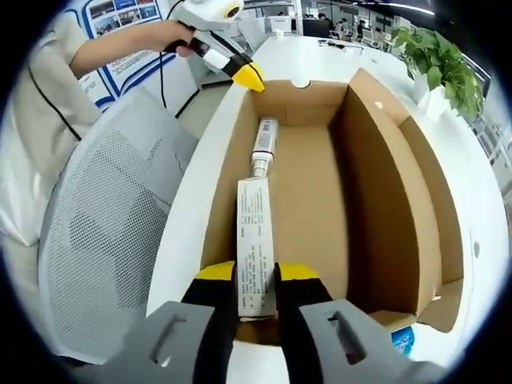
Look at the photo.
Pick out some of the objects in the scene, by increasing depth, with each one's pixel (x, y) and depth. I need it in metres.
open cardboard box: [360, 197]; 0.176 m
white tube: [262, 155]; 0.213 m

